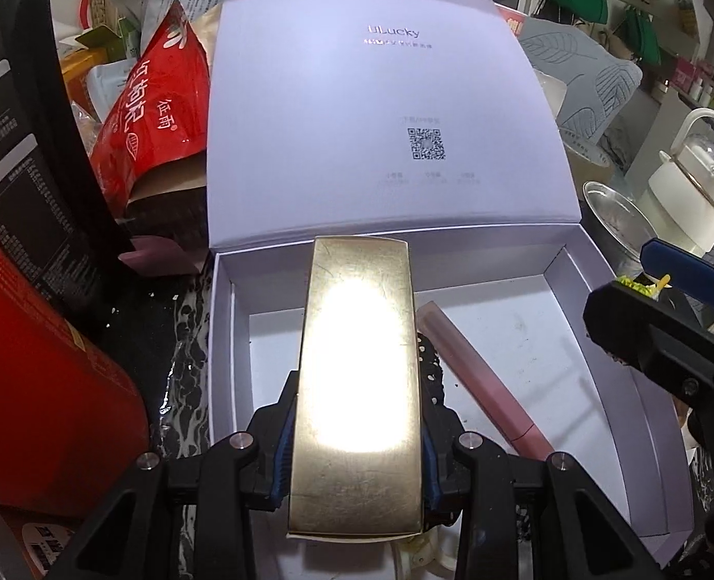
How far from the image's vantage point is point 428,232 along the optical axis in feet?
0.498

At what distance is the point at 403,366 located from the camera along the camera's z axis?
90 millimetres

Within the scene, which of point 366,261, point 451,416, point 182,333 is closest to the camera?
point 451,416

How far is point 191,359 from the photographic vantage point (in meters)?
0.164

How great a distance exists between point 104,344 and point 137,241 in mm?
74

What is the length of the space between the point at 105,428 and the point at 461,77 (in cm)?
26.5

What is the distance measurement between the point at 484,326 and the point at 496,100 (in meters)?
0.143

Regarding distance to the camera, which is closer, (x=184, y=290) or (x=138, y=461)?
(x=138, y=461)

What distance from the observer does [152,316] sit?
17.8 centimetres

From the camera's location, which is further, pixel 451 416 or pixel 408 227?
pixel 408 227

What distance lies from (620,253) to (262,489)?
0.260 metres

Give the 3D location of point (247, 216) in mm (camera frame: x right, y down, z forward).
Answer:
(-49, -34, 135)

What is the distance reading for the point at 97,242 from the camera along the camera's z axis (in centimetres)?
14.5

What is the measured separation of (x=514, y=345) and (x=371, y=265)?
0.404ft

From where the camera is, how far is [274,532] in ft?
0.369

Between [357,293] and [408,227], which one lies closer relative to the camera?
[357,293]

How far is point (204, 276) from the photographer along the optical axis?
19.9 centimetres

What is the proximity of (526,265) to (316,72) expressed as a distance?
0.588 feet

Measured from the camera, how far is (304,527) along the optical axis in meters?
0.063

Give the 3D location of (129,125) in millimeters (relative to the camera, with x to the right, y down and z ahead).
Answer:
(-135, -100, 134)

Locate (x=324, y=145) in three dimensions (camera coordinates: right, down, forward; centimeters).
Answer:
(-1.6, -7.0, 14.1)

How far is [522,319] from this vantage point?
0.188 m

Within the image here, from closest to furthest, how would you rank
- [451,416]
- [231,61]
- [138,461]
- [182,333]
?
[138,461]
[451,416]
[231,61]
[182,333]
